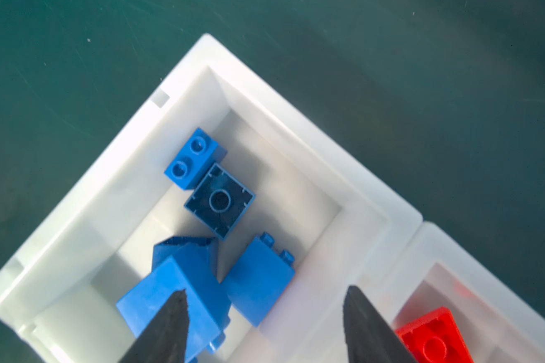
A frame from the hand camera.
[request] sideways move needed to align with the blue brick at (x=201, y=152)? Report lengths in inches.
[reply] 1.2 in left
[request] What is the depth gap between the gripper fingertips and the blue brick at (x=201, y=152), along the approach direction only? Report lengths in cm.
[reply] 7.4 cm
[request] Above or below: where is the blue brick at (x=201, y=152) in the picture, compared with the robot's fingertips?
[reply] above
